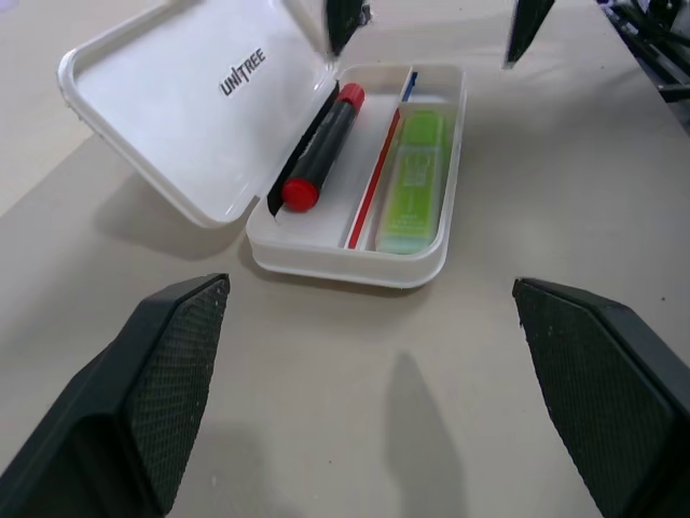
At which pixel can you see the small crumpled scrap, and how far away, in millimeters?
I don't see the small crumpled scrap anywhere in the frame.
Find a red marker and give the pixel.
column 320, row 150
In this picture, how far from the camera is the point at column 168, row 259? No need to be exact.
215 millimetres
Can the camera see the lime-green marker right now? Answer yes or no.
yes
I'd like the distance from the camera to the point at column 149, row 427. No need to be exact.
62 millimetres
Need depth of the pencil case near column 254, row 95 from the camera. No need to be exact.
236 millimetres
